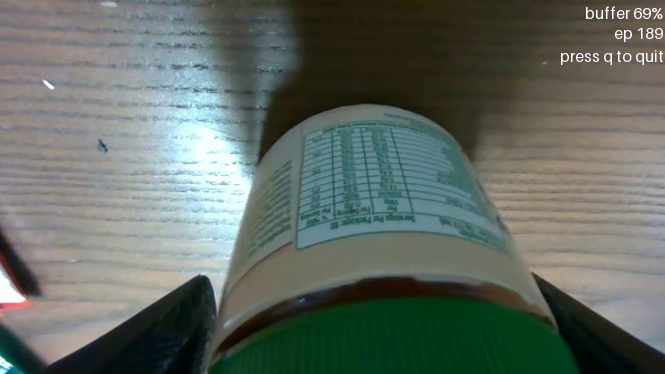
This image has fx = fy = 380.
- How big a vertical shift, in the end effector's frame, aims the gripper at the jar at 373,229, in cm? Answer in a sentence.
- Aligning the fingers with the jar at 373,229, as seen in the wrist camera, takes a vertical move of 3.6 cm up.
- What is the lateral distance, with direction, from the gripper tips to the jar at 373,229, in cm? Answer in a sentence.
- The sideways correction needed to align the end effector with the jar at 373,229 is 0.3 cm right.
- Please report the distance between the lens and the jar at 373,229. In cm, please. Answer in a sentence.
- From the lens, the jar at 373,229 is about 6.2 cm away.
